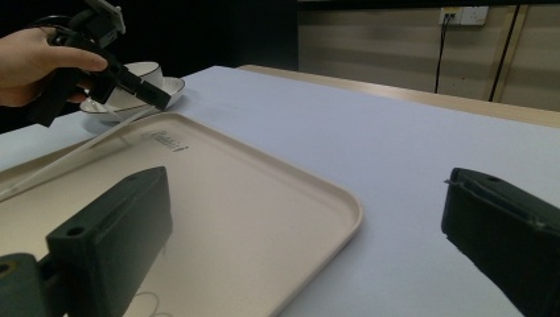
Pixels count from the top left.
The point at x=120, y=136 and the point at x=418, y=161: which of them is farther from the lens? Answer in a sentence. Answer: The point at x=120, y=136 is the farther one.
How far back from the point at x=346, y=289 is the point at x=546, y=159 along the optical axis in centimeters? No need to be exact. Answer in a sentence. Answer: It's 9 centimeters farther away.
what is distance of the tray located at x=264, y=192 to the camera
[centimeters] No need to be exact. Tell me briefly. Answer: Close to 28 centimeters.
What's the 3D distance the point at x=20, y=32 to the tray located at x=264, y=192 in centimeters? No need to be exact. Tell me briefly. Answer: 31 centimeters
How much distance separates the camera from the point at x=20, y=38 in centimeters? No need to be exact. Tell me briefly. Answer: 30 centimeters.
